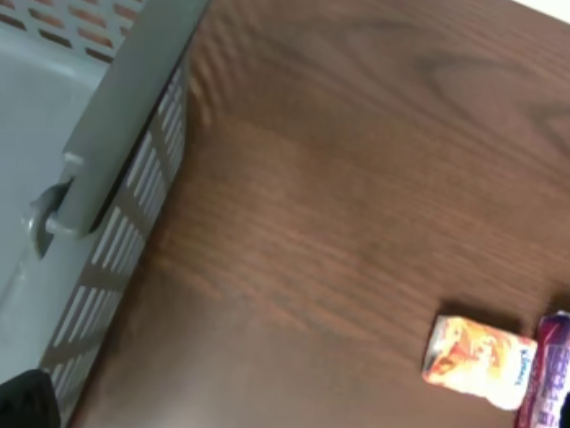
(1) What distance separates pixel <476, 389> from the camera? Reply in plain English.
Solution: 15.4 inches from the camera.
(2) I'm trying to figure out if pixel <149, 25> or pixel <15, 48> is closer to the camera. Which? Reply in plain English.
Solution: The nearer one is pixel <149, 25>.
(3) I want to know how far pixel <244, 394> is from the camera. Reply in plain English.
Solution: 15.9 inches from the camera.
